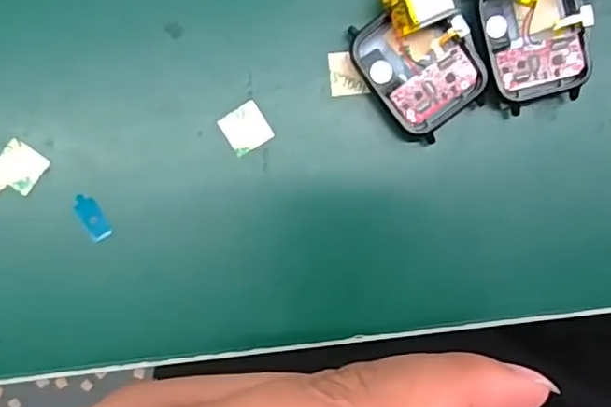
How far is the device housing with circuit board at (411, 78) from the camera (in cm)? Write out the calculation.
Opposite edges: (381, 14), (458, 112)
Real size ≈ 4.5 cm
Apparent size = √((458 − 381)² + (112 − 14)²) = 125 px
Focal length ≈ 630 px
Depth = focal length × real size ÷ apparent size = 630 × 4.5 ÷ 125 = 22.7 cm
